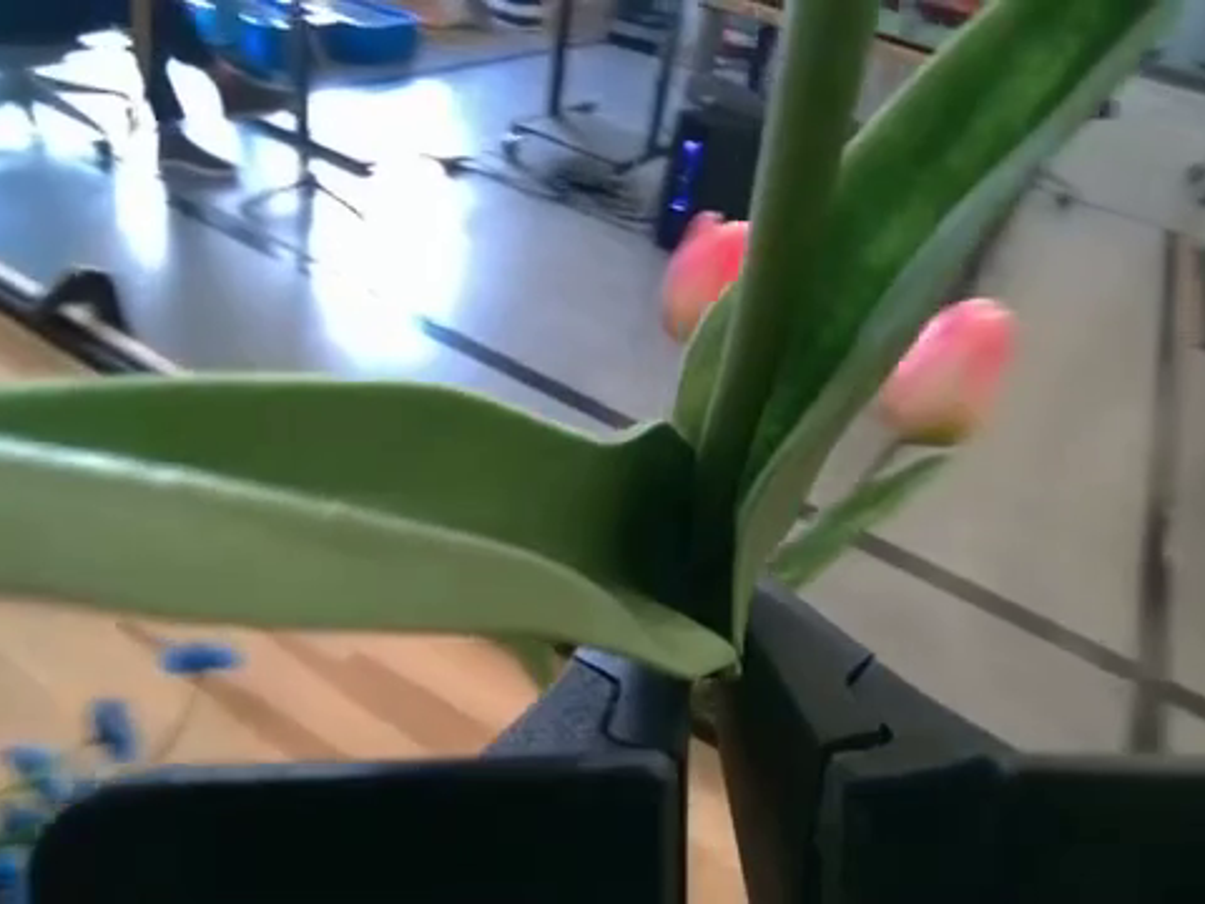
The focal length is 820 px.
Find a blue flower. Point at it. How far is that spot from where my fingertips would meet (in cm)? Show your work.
Where the fingertips would meet: at (714, 594), depth ≈ 10.9 cm
Blue flower: at (111, 731), depth ≈ 41.9 cm
Forward = object depth − fingertip depth = 41.9 − 10.9 = 31.0 cm
Right of the fingertips ≈ -28.3 cm
Down from the fingertips ≈ 12.5 cm
Total distance = √(forward² + right² + down²) = √(31.0² + (-28.3)² + 12.5²) = 43.8 cm
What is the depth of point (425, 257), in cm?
284.8
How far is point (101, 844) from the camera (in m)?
0.04
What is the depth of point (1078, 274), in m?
3.86
